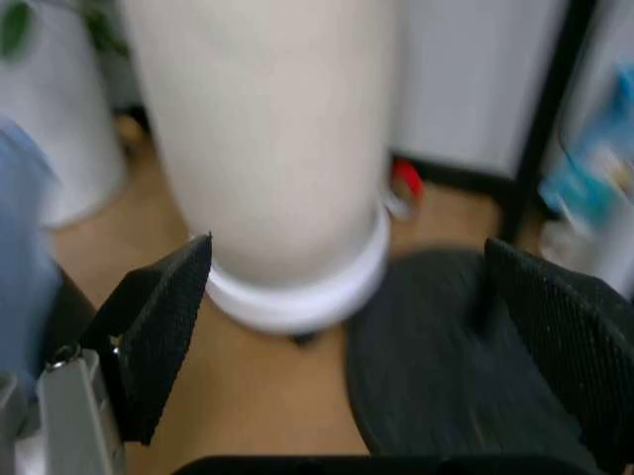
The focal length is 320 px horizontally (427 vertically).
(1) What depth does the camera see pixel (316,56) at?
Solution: 38.7 cm or so.
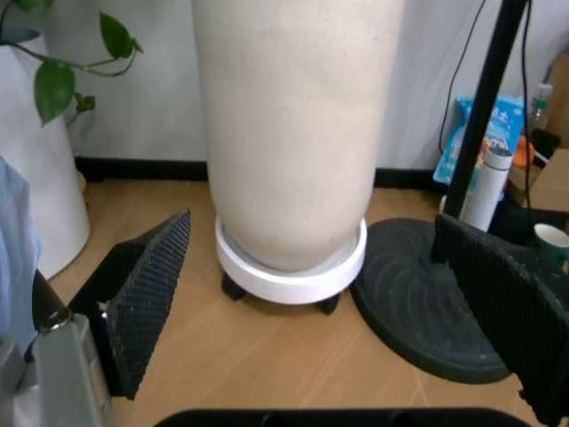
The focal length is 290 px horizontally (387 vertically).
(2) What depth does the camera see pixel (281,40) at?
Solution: 43.0 cm or so.
